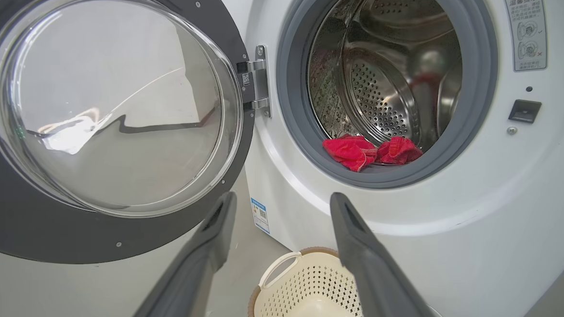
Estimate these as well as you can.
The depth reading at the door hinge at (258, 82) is 477 mm.
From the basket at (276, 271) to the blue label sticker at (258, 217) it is 270 mm.
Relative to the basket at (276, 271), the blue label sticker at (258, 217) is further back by 262 mm.
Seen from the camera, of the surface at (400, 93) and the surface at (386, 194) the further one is the surface at (400, 93).
